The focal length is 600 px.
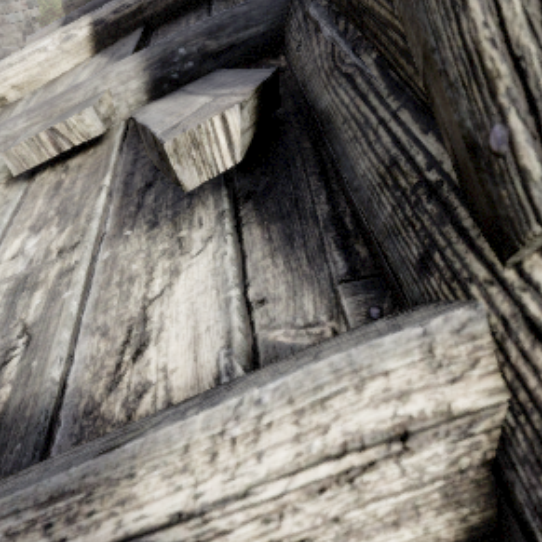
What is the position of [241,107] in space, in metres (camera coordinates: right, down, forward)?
(-0.06, -0.35, 1.30)

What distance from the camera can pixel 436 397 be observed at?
68 centimetres

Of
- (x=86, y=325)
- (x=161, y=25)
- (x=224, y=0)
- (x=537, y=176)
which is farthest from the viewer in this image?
(x=161, y=25)

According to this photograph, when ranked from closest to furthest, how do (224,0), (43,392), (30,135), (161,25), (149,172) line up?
(43,392) < (149,172) < (30,135) < (224,0) < (161,25)

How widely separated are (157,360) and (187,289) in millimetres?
214

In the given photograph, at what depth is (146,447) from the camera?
793 millimetres

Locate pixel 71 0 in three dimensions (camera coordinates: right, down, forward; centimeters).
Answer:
(-256, -349, 816)

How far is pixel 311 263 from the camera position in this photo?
1.23 meters

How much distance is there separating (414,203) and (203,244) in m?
0.65

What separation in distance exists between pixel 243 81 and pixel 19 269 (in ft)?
2.85

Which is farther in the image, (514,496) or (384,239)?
(384,239)

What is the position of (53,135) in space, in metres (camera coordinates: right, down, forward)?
(-0.83, -0.52, 2.39)

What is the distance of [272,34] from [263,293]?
1.66 m

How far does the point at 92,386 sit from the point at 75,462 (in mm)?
387

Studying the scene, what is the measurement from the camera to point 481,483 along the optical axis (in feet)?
2.14

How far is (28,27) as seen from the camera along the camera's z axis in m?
28.1

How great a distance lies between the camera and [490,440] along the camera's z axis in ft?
2.14

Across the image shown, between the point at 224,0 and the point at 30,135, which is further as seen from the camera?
the point at 224,0

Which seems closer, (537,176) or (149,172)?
(537,176)

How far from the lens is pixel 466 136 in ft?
2.53

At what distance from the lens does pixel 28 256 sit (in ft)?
6.23

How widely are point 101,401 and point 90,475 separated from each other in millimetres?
380

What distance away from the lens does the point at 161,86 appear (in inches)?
103
